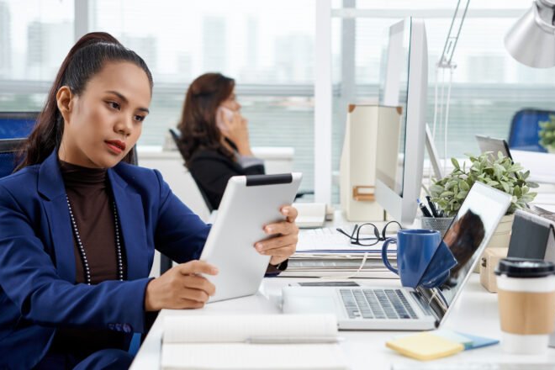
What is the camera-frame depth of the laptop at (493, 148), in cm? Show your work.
Opposite edges: (475, 136), (512, 159)
Real span across the line of sight ≈ 13.0 cm
Span in pixels = sqrt((512 - 475)^2 + (159 - 136)^2) = 44 px
Focal length ≈ 740 px
Depth = focal length * real span / span in pixels = 740 * 13.0 / 44 = 218.6 cm
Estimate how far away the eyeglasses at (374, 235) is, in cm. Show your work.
Opposite edges: (338, 232), (401, 224)
Real span across the line of sight ≈ 16.0 cm
Span in pixels = sqrt((401 - 338)^2 + (232 - 224)^2) = 64 px
Depth = focal length * real span / span in pixels = 740 * 16.0 / 64 = 185.0 cm
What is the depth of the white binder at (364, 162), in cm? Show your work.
Opposite edges: (375, 104), (364, 222)
Real span across the line of sight ≈ 37.5 cm
Span in pixels = sqrt((375 - 364)^2 + (222 - 104)^2) = 119 px
Depth = focal length * real span / span in pixels = 740 * 37.5 / 119 = 233.2 cm
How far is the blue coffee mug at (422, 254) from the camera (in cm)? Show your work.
Opposite edges: (382, 260), (456, 260)
Real span across the line of sight ≈ 13.3 cm
Span in pixels = 456 - 382 = 74 px
Depth = focal length * real span / span in pixels = 740 * 13.3 / 74 = 133.0 cm
